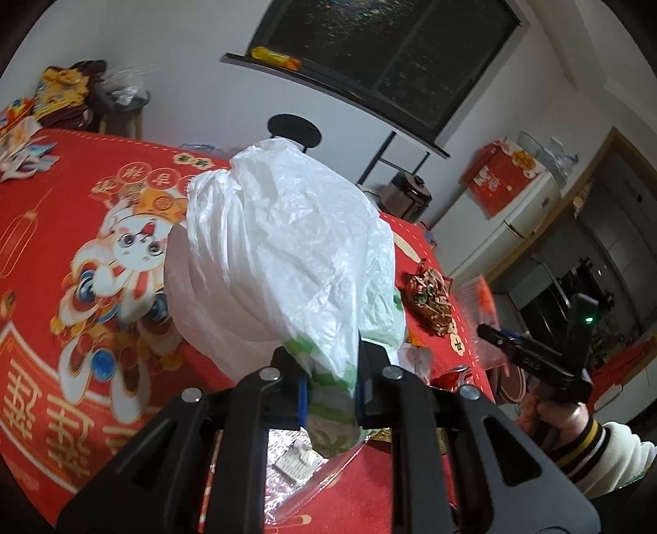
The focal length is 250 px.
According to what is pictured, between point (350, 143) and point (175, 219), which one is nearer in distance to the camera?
point (175, 219)

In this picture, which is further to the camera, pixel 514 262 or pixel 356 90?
pixel 514 262

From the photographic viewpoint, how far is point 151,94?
2.561 ft

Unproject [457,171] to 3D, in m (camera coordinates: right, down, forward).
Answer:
(1.032, -0.737, 1.743)

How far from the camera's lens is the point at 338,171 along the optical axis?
154.1 cm

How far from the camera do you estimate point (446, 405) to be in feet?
0.216

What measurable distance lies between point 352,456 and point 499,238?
5.760 feet

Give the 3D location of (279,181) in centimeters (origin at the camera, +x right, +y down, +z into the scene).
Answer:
(-2.3, -3.8, 11.2)

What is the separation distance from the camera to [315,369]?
0.262 ft

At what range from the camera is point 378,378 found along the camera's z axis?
7.7 cm

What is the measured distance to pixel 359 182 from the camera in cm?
163.7

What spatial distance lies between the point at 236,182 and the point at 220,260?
0.130 ft

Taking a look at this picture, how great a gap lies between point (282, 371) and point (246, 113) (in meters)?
1.338

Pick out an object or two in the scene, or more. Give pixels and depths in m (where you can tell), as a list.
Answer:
- red tablecloth [53,229]
- white plastic bag [283,254]: 0.093 m

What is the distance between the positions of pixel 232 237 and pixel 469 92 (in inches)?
79.75

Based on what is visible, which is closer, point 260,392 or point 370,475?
point 260,392

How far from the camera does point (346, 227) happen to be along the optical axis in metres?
0.109

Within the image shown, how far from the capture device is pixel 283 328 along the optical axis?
82 millimetres
